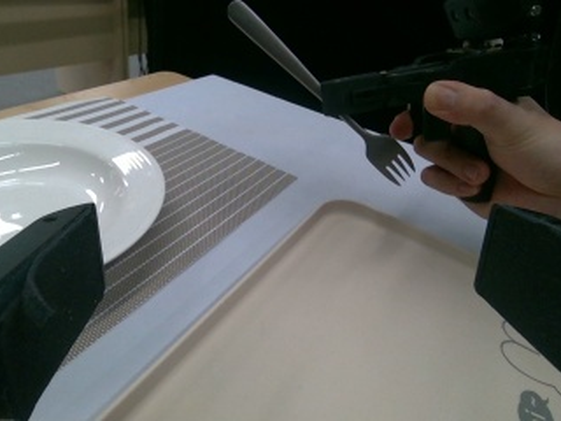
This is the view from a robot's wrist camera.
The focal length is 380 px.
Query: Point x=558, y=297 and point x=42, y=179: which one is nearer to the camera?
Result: point x=558, y=297
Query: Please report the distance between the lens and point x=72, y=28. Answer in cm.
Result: 151.8
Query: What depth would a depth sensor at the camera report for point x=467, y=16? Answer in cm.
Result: 26.0
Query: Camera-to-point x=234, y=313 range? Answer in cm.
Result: 24.0
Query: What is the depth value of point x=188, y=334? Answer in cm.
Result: 21.0
